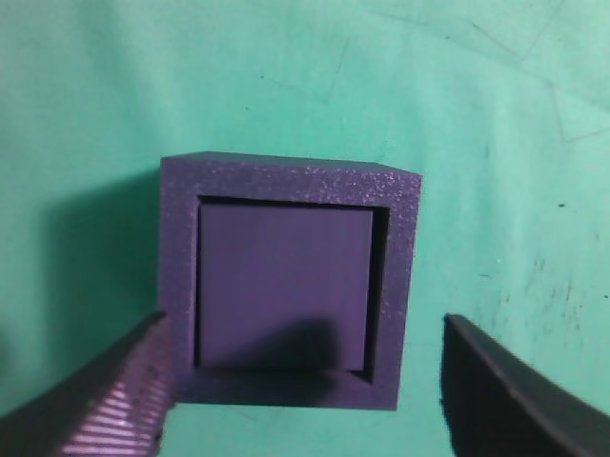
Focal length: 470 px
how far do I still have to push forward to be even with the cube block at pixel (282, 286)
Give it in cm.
Approx. 3.1 centimetres.
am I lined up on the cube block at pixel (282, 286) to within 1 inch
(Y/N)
Y.
